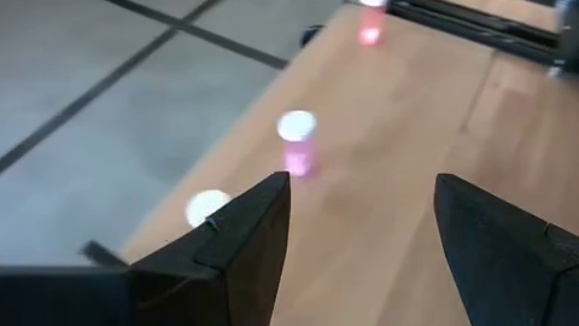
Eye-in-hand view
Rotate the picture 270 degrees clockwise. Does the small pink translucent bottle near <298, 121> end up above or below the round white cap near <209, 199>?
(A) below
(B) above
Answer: (B) above
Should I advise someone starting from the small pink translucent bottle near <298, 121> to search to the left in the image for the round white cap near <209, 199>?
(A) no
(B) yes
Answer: (B) yes
